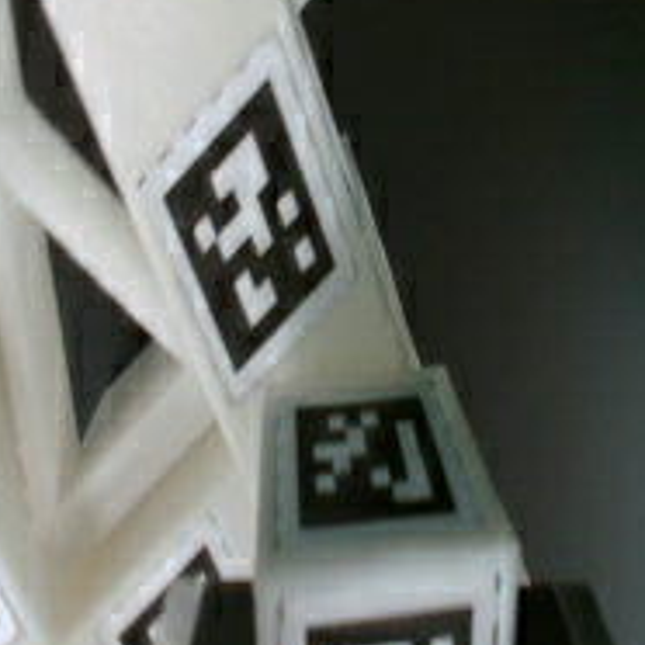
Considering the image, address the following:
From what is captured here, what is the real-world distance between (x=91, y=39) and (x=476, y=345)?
0.484 ft

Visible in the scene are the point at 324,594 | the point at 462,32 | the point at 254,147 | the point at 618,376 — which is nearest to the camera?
the point at 324,594

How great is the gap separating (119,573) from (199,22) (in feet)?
0.22

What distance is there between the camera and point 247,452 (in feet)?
0.38

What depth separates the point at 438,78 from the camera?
0.18 metres

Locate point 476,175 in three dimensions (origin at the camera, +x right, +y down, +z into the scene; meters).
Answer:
(0.054, -0.029, 0.191)

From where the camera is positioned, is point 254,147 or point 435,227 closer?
point 254,147

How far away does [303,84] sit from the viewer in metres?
0.10

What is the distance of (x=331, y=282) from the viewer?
10.9cm

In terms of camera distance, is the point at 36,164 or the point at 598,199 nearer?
the point at 36,164

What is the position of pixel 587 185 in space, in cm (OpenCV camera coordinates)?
(9.5, -2.7, 19.4)

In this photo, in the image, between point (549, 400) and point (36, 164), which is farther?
point (549, 400)

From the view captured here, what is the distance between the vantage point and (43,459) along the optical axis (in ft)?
0.40

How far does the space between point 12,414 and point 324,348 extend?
70mm

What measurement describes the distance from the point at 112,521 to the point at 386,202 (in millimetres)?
109

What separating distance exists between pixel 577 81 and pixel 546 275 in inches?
1.55

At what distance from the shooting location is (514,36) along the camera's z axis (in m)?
0.18

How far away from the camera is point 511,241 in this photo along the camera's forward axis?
7.73 inches

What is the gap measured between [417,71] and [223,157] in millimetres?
99

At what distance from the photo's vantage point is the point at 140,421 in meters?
0.12

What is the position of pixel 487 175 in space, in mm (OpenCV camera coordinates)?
(58, -29, 191)

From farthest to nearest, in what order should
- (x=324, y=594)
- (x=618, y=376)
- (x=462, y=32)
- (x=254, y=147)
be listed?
(x=618, y=376)
(x=462, y=32)
(x=254, y=147)
(x=324, y=594)

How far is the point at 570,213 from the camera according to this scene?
195 millimetres
